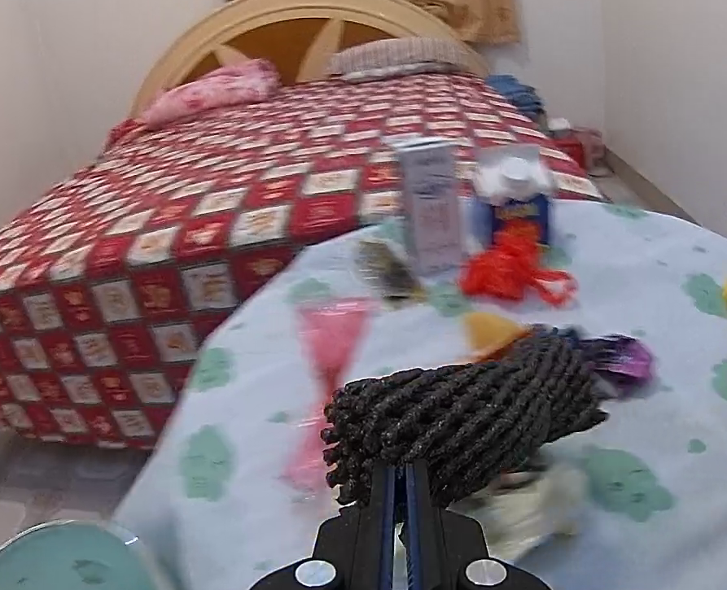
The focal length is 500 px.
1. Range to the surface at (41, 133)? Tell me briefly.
The depth of the surface at (41, 133) is 95.5 in.
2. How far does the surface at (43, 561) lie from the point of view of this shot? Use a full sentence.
The distance between the camera and the surface at (43, 561) comes out to 11.7 in.
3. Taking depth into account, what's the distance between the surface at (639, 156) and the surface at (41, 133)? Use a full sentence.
The Euclidean distance from the surface at (639, 156) to the surface at (41, 133) measures 127.5 in.
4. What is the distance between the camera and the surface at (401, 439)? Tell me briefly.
The surface at (401, 439) is at a depth of 5.0 in.
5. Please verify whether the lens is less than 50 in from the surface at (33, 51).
no
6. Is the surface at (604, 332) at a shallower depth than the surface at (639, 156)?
yes
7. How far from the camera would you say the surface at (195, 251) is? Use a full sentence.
The surface at (195, 251) has a depth from the camera of 29.0 in.
